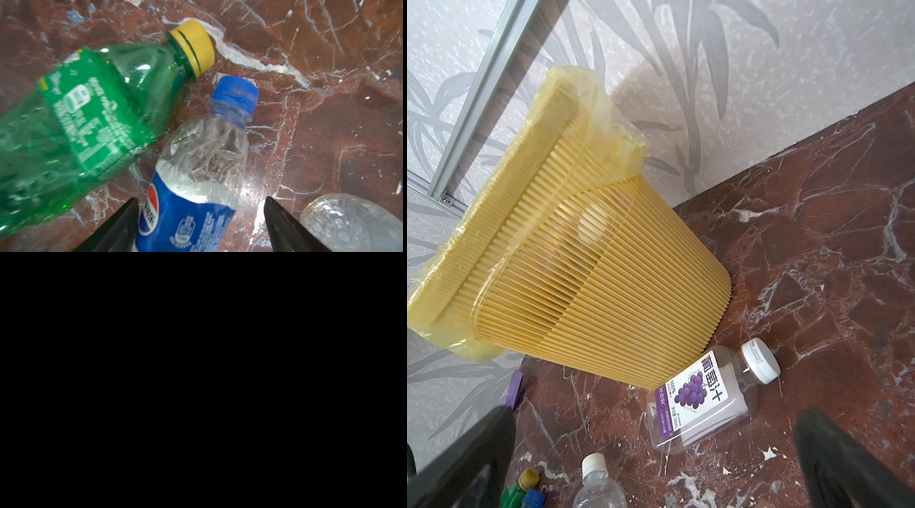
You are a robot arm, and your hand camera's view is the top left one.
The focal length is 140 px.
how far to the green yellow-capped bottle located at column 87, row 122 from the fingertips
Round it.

approx 8 centimetres

